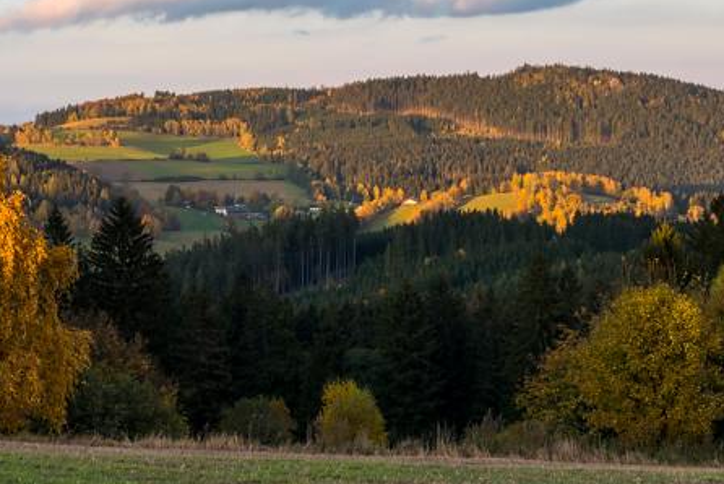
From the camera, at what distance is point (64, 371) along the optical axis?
1520 inches

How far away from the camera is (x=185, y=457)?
82.9 ft

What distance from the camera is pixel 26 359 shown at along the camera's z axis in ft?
123

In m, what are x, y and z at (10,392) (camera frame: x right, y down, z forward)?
(-11.05, 4.73, 37.02)

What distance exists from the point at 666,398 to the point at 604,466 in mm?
31043

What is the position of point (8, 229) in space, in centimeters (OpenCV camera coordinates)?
(-1095, -36, 3679)

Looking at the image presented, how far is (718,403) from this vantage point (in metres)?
56.3

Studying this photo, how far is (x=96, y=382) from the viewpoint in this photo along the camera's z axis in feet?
168

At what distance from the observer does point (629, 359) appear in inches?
2228

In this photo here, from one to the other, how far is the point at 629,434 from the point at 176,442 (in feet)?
106

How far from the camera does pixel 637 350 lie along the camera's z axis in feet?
185

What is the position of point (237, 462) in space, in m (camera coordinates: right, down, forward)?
(-2.57, 4.56, 24.31)

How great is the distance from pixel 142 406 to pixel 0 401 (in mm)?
13652

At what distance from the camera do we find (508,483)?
71.9 feet

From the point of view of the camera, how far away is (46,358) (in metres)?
38.3
